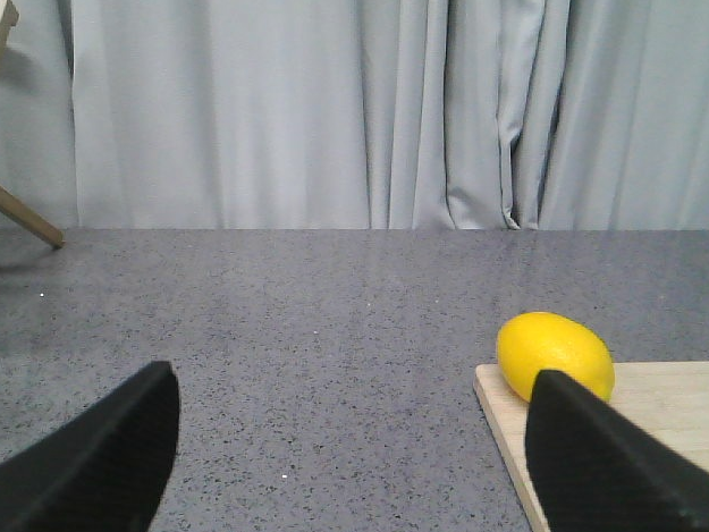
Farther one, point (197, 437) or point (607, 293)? Point (607, 293)
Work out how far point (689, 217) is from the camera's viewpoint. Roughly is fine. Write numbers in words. Seventy-nine centimetres
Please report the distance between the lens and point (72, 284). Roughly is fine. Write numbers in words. Sixty centimetres
